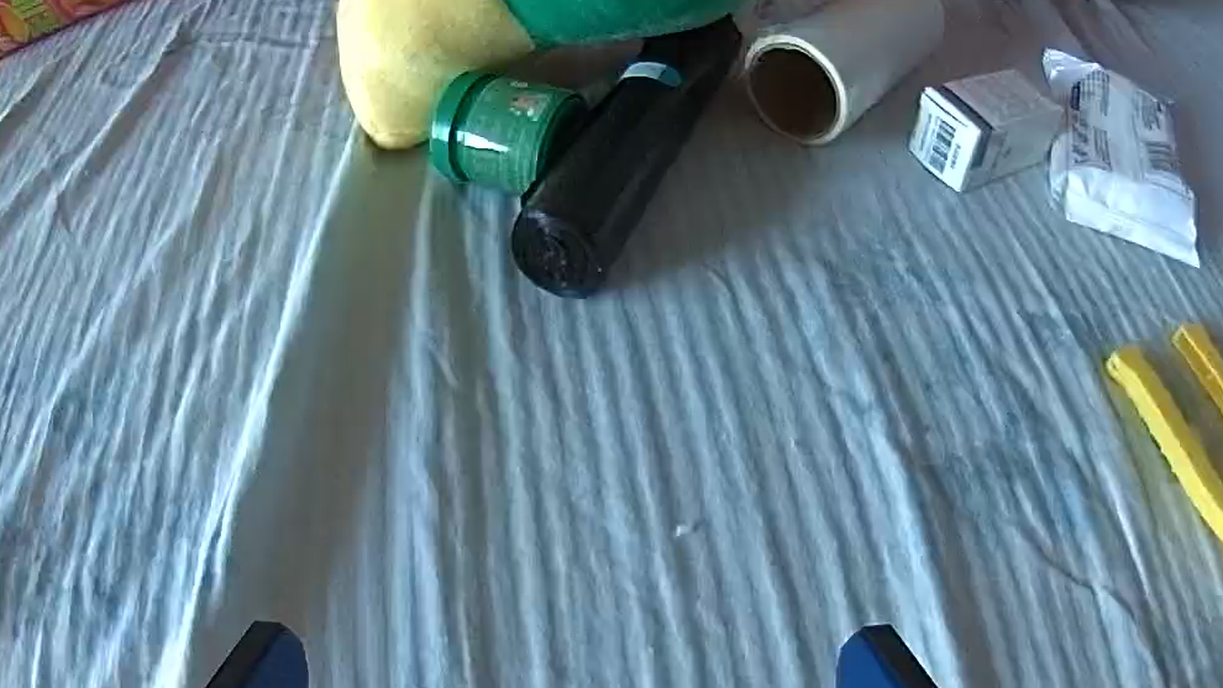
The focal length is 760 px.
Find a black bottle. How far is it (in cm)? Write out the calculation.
Position in the image: (625, 166)
Opposite edges: (579, 119), (668, 173)
Size in pixels = sqrt((668 - 579)**2 + (173 - 119)**2) = 104 px
Actual size ~ 3.4 cm
Distance from the camera = focal length * actual size / size in pixels = 760 * 3.4 / 104 = 24.8 cm
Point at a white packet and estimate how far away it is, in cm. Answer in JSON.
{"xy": [1126, 159], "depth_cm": 24.5}
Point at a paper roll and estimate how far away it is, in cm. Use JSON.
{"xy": [841, 54], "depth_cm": 24.0}
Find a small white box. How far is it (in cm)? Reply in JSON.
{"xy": [977, 129], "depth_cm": 23.5}
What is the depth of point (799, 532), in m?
0.196
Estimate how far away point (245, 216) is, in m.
0.268
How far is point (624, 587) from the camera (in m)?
0.191
